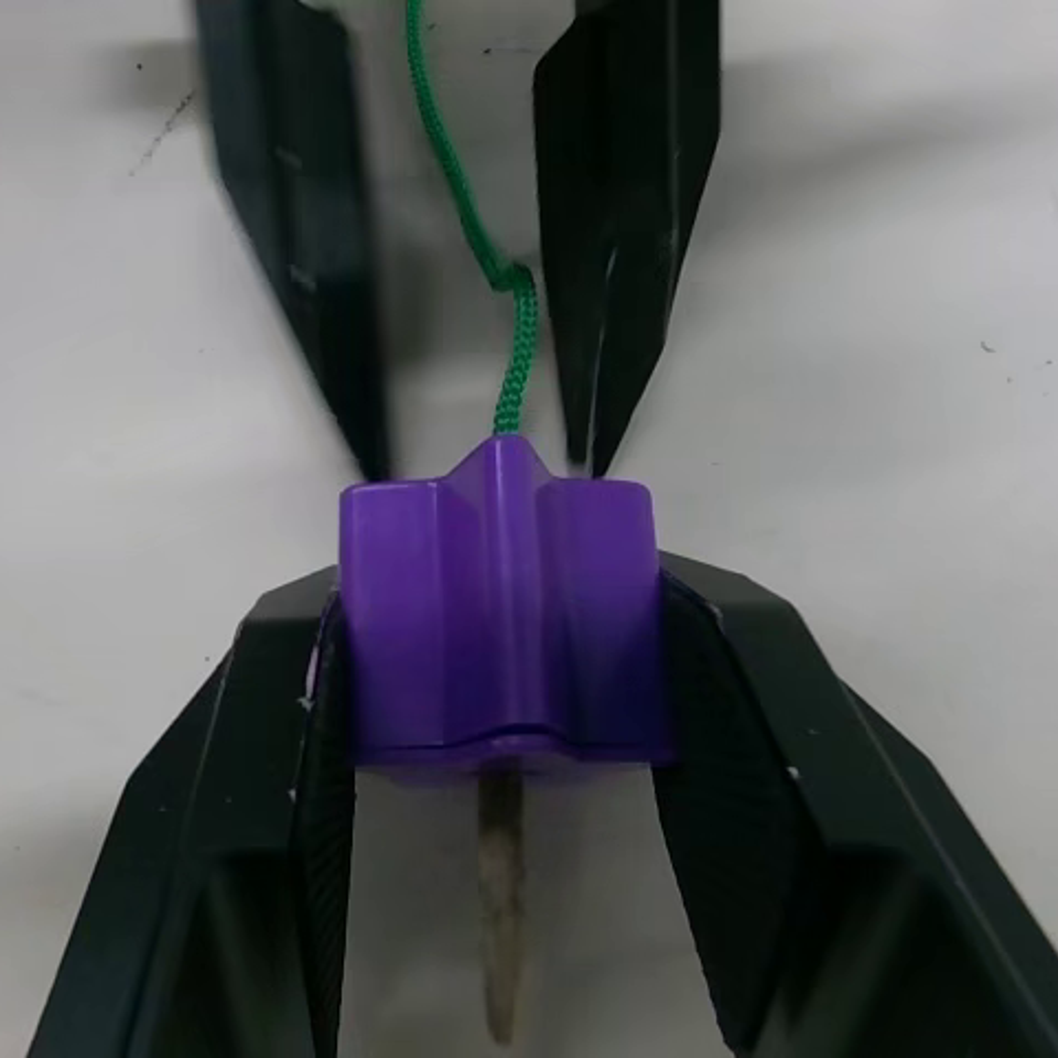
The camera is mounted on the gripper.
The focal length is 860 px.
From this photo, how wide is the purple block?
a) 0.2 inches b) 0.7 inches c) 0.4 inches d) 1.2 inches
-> d
